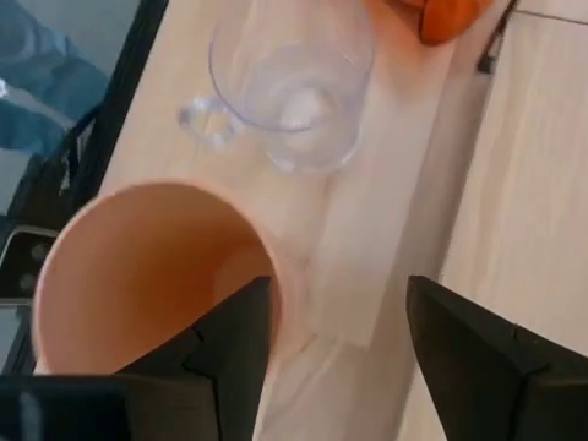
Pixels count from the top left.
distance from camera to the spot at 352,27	25.1 cm
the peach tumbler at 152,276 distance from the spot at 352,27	19.3 cm
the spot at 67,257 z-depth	12.1 cm
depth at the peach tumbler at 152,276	16.3 cm
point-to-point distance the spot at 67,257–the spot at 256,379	7.3 cm
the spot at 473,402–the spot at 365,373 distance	15.8 cm
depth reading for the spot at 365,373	22.2 cm
